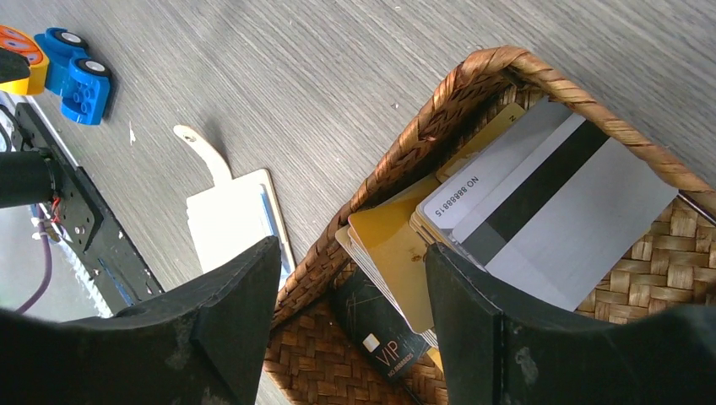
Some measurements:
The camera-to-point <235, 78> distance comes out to 27.5cm.
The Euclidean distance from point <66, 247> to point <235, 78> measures 37.4cm.
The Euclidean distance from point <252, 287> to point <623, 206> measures 13.7cm.
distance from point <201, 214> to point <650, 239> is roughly 31.0cm
